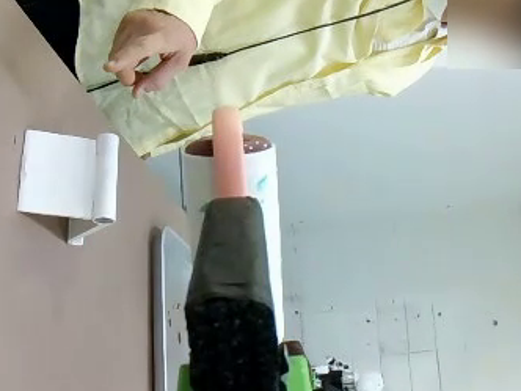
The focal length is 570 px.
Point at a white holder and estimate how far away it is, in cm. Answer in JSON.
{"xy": [69, 171], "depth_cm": 63.9}
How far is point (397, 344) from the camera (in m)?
3.95
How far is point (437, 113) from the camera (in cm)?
309.5
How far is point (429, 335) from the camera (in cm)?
390.6
